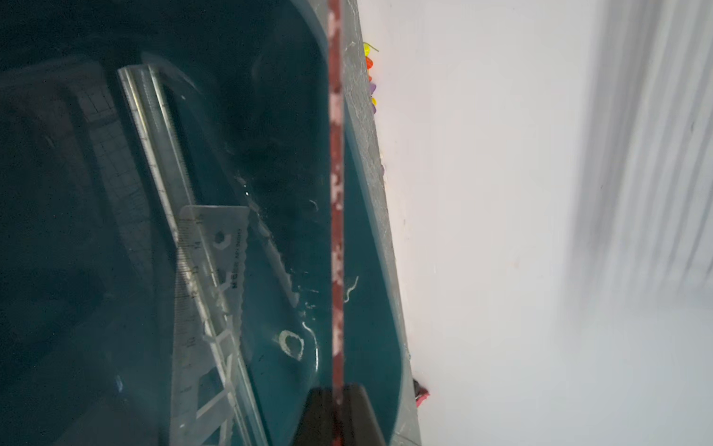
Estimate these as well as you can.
Prompt: Okay, how far behind point (562, 101) does point (579, 235) sit?
Response: About 4.5 cm

Prompt: how far apart point (260, 279) and point (579, 235)
Response: About 28.5 cm

Prompt: What depth does the camera see point (260, 279) at?
Response: About 16.8 cm

